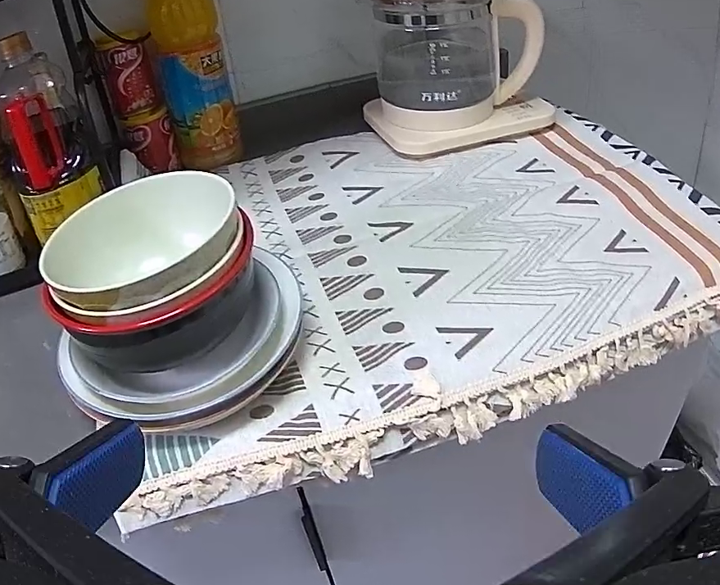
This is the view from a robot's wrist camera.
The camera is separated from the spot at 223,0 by 68.5 centimeters.
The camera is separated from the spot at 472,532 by 60.6 centimeters.
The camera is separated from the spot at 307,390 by 43.5 centimeters.
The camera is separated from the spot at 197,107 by 66.6 centimeters.
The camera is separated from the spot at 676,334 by 47.8 centimeters.
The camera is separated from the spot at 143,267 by 46.1 centimeters.
